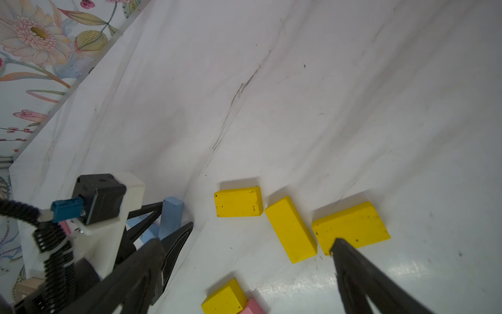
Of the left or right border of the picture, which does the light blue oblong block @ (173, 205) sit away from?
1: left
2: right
2
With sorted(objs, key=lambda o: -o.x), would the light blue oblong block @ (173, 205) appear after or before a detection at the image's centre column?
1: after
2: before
1
